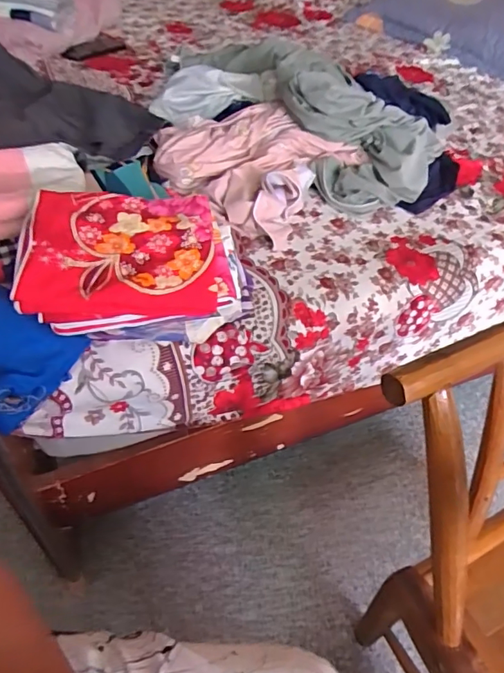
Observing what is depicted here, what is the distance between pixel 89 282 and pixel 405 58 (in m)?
1.218

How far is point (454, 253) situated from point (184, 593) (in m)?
0.737

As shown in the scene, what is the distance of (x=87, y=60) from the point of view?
3.679ft

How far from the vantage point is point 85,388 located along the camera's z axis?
0.571 meters

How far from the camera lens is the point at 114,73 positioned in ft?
3.628

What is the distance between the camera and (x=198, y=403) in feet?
2.183

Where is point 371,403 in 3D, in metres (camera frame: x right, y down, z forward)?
(0.226, 0.126, 0.896)

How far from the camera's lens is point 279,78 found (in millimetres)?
932

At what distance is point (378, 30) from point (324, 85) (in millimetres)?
847

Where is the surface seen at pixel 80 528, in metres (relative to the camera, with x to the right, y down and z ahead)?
(-0.320, 0.361, 0.905)

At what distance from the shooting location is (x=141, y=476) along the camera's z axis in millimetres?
749

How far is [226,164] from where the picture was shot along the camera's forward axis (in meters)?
0.808

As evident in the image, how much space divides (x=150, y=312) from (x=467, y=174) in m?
0.709

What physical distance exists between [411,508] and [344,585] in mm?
213

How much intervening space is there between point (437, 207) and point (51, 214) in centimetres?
63.6

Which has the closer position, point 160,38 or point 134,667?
point 134,667

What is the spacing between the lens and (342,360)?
2.464ft

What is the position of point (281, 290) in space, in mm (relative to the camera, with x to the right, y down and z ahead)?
(42, -64, 682)

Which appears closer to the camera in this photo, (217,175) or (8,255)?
(8,255)

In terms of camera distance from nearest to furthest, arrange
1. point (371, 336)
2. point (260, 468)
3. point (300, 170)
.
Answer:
point (371, 336) < point (300, 170) < point (260, 468)

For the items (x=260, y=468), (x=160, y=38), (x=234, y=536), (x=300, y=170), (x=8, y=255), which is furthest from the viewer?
(x=160, y=38)

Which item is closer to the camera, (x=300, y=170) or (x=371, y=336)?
(x=371, y=336)

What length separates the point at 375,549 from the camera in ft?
2.957
